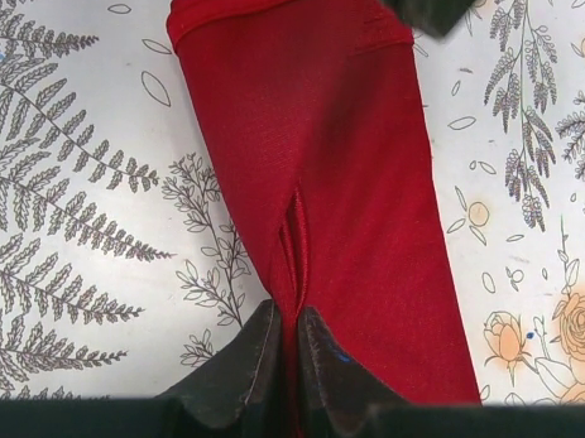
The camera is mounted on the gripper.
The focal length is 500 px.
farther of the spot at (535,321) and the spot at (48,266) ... The spot at (535,321)
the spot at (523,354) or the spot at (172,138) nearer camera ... The spot at (172,138)
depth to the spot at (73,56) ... 5.8 in
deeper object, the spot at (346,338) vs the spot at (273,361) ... The spot at (346,338)
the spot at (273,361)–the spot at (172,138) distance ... 3.1 in
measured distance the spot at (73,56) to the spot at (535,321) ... 7.2 in
